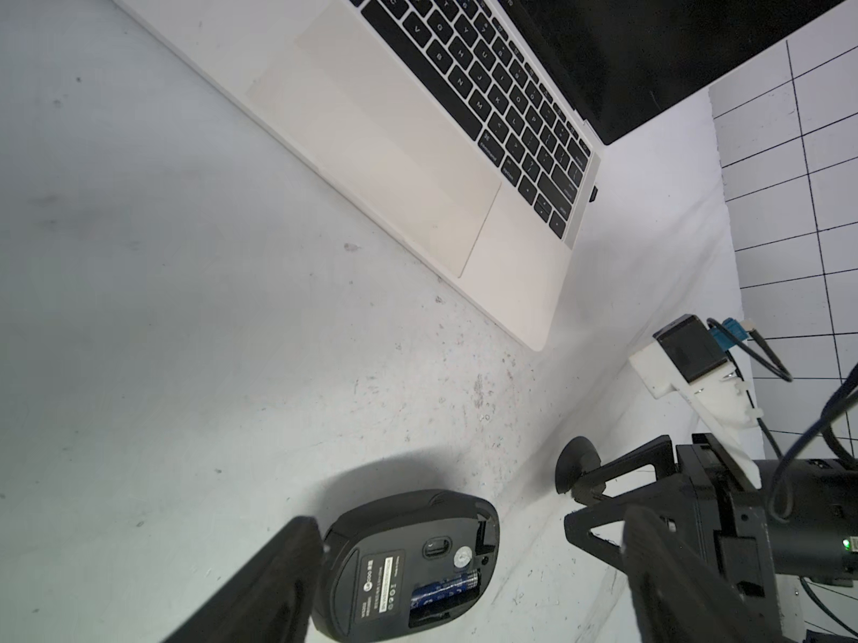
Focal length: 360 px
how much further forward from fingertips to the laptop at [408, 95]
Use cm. 19.8 centimeters
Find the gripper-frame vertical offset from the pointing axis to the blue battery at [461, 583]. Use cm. 10.8 centimeters down
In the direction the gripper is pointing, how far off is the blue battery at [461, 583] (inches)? 1.8 inches
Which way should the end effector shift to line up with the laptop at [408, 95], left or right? left
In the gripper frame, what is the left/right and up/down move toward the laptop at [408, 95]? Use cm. 2.6 centimeters left / 10.5 centimeters up
